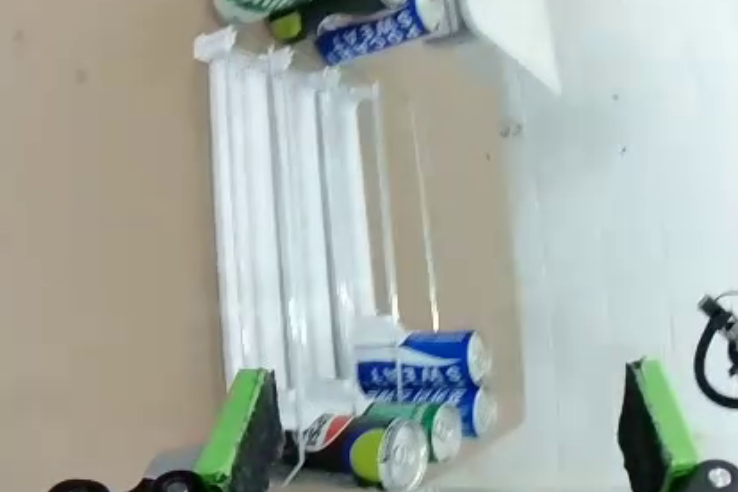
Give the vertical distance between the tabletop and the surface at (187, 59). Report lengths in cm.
0.0 centimetres.

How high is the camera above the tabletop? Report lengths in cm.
39.4 centimetres.

